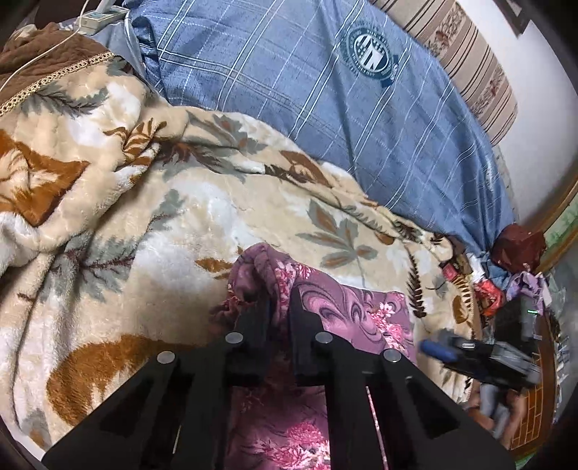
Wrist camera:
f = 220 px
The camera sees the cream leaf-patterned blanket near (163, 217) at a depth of 17.1 centimetres.
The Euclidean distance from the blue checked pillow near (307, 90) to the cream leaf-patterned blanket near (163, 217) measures 36.2 centimetres.
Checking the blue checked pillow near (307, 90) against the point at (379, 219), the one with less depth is the blue checked pillow near (307, 90).
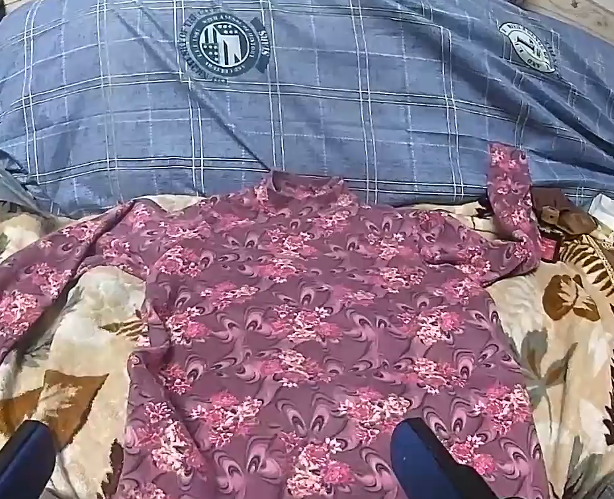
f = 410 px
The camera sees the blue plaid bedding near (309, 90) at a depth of 66.1 centimetres.
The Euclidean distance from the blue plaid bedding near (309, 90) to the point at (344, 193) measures 18.4 centimetres.
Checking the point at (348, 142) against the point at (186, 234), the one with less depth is the point at (186, 234).
